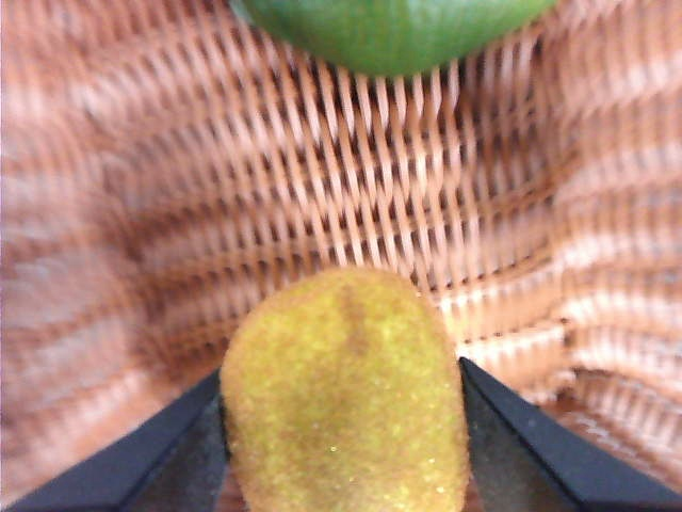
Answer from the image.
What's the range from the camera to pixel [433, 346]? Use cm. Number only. 9.4
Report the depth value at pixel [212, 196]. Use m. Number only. 0.153
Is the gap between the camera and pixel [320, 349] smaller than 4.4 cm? no
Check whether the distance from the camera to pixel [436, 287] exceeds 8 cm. yes
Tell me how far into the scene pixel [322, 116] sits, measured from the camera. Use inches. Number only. 5.8
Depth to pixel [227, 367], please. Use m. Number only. 0.098
